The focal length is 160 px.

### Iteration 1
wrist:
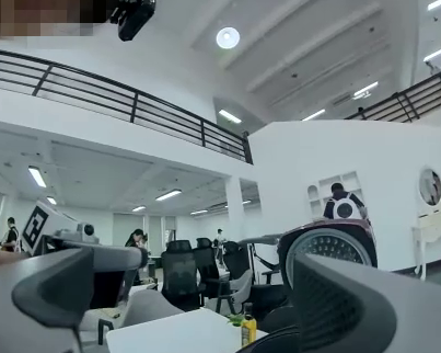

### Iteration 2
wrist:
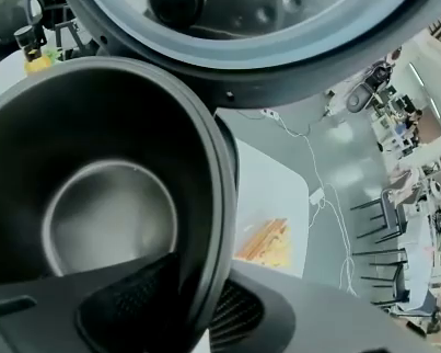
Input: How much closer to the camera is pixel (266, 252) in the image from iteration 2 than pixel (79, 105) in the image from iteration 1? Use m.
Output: 1.6 m.
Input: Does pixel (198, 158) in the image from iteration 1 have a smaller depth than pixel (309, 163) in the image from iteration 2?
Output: No.
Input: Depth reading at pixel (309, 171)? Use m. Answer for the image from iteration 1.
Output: Approximately 3.3 m.
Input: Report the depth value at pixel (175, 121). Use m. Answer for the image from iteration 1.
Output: Approximately 3.2 m.
